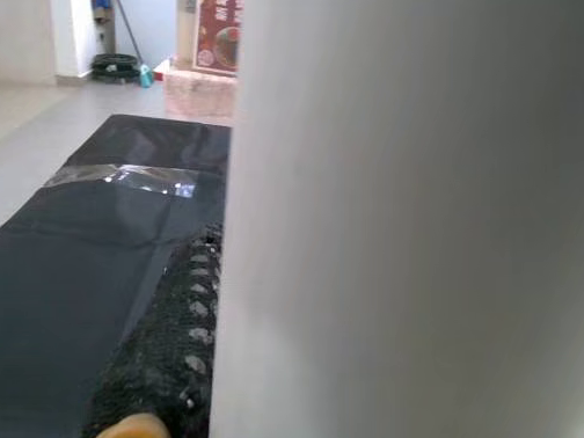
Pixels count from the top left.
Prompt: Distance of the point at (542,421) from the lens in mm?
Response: 62 mm.

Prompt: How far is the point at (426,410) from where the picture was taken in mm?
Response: 63 mm.

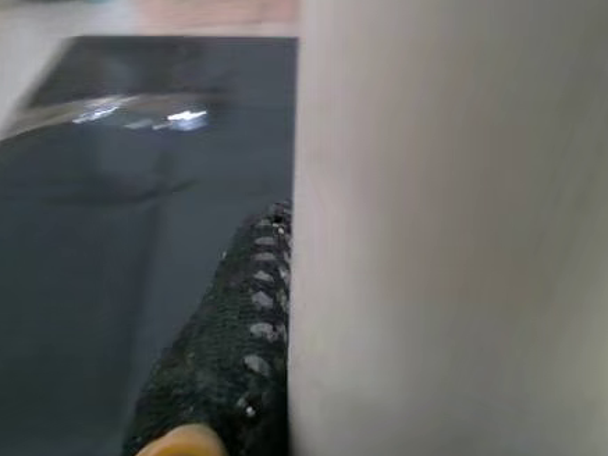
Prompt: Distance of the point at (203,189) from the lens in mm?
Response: 405 mm.

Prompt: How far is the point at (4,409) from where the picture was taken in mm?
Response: 271 mm.

